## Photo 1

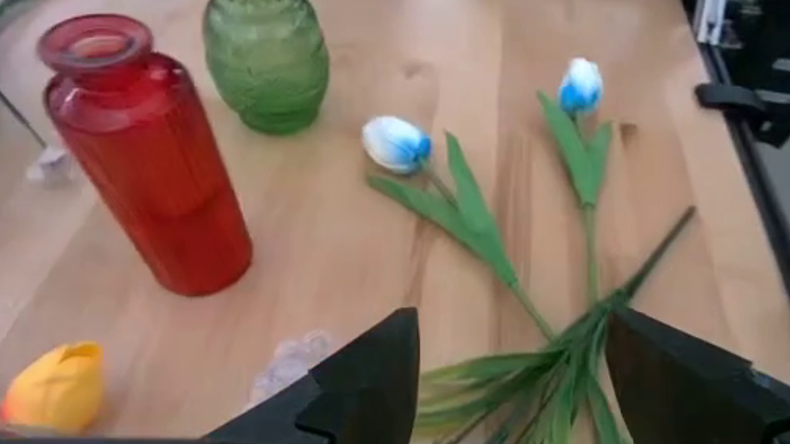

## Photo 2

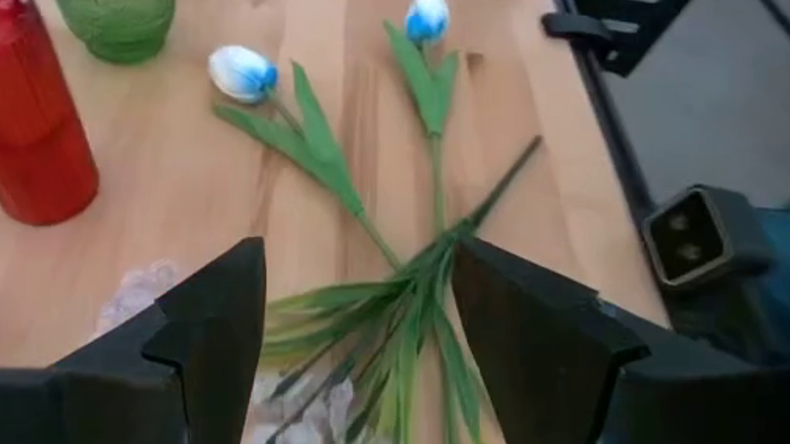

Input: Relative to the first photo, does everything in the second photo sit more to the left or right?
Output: left
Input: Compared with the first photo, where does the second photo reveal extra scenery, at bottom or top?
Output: bottom
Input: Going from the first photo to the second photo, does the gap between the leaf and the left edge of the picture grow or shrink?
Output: shrink
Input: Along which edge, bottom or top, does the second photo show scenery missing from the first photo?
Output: bottom
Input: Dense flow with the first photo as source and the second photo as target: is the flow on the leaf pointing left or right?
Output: left
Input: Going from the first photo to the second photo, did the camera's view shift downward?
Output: yes
